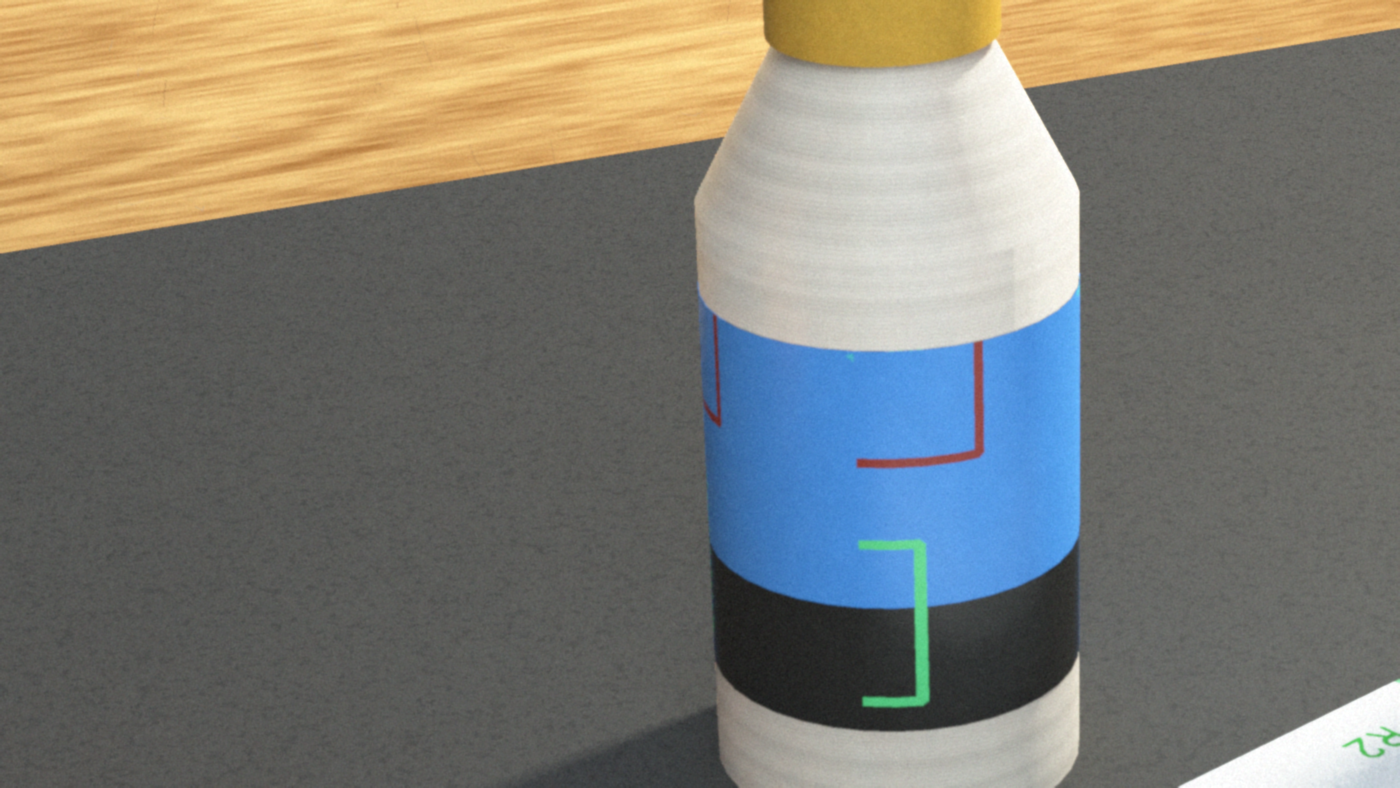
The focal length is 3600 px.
Does the spot at column 879, row 514 lie farther from the camera than the spot at column 594, row 471? No
Distance from camera to the spot at column 265, row 276 minus distance to the spot at column 709, row 351: what is it? Answer in a sentence. Along the optical axis, the spot at column 265, row 276 is offset behind the spot at column 709, row 351 by 205 millimeters.
Give me the range from the camera to the spot at column 901, row 59. Answer in a sentence. In this image, the depth of the spot at column 901, row 59 is roughly 441 millimeters.
Checking: how far is the spot at column 131, row 437 from my camera right now? Answer in a sentence. The estimated depth of the spot at column 131, row 437 from the camera is 602 millimeters.
Work out how far the spot at column 894, row 63 is from the camera's viewpoint. Answer in a sentence. Relative to the camera, the spot at column 894, row 63 sits at a depth of 441 millimeters.
How far is the spot at column 879, row 514 away from the spot at column 131, row 437? Answer in a sentence. Between the spot at column 879, row 514 and the spot at column 131, row 437, the distance is 189 millimeters.
